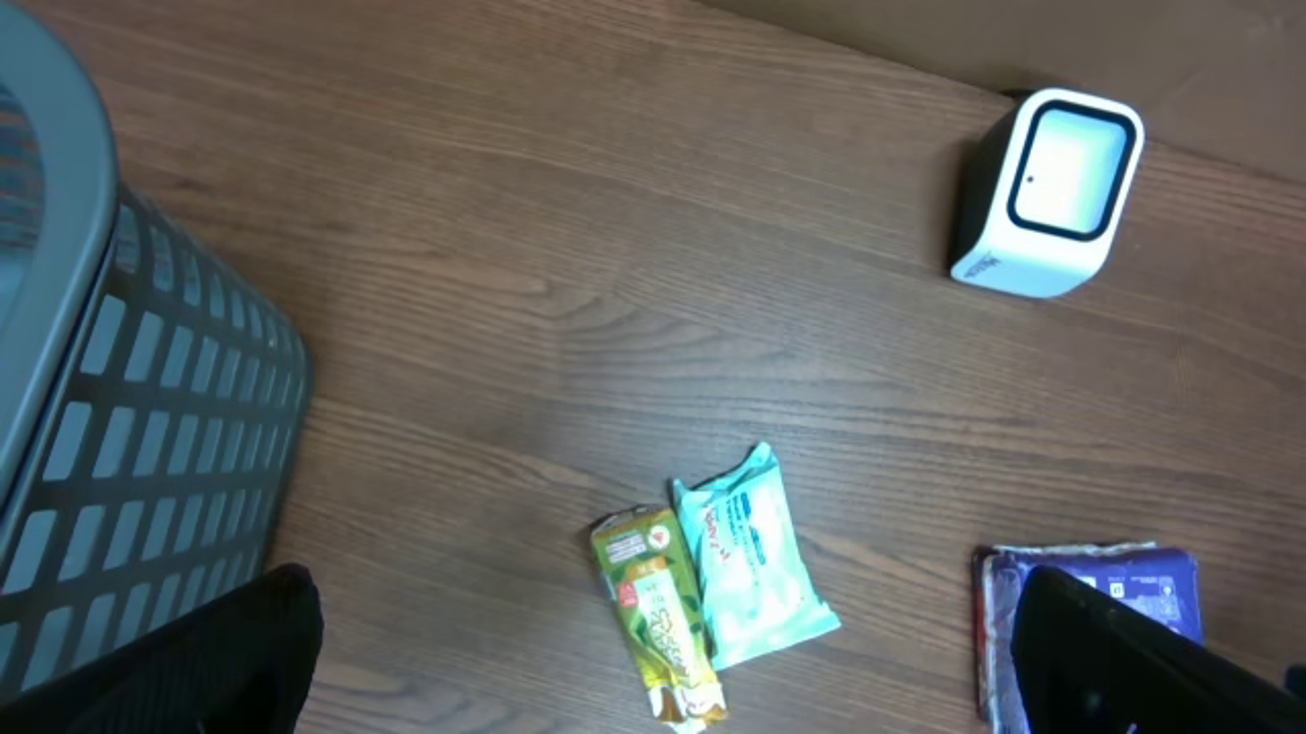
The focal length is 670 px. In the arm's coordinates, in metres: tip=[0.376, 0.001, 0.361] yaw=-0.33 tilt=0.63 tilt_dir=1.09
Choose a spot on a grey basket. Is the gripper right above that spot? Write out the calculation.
Grey basket: at (156, 370)
Where the gripper would land: (596, 508)
Gap right in the image: about -0.174 m
Gap up in the image: about 0.059 m
Image right, in the arm's axes = (cos(yaw), sin(yaw)) = (cos(-0.33), sin(-0.33)) = (0.946, -0.324)
Image up, in the arm's axes = (-sin(yaw), cos(yaw)) = (0.324, 0.946)
Move = gap right * image right + gap up * image up = -0.174 * (0.946, -0.324) + 0.059 * (0.324, 0.946) = (-0.145, 0.112) m
Target = tip + move = (0.376, 0.001) + (-0.145, 0.112) = (0.231, 0.113) m
Distance to move = sqrt((-0.145)^2 + 0.112^2) = 0.183 m
Lined up (within 0.02 m)? 0.183 >= 0.02, so no
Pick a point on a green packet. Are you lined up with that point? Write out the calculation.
Green packet: at (637, 539)
Where the gripper would land: (596, 508)
Gap right in the image: about 0.025 m
Gap up in the image: about -0.017 m
Image right, in the arm's axes = (cos(yaw), sin(yaw)) = (cos(-0.33), sin(-0.33)) = (0.946, -0.324)
Image up, in the arm's axes = (-sin(yaw), cos(yaw)) = (0.324, 0.946)
Move = gap right * image right + gap up * image up = 0.025 * (0.946, -0.324) + (-0.017) * (0.324, 0.946) = (0.018, -0.024) m
Target = tip + move = (0.376, 0.001) + (0.018, -0.024) = (0.394, -0.023) m
Distance to move = sqrt(0.018^2 + (-0.024)^2) = 0.030 m
Lined up (within 0.02 m)? 0.030 >= 0.02, so no
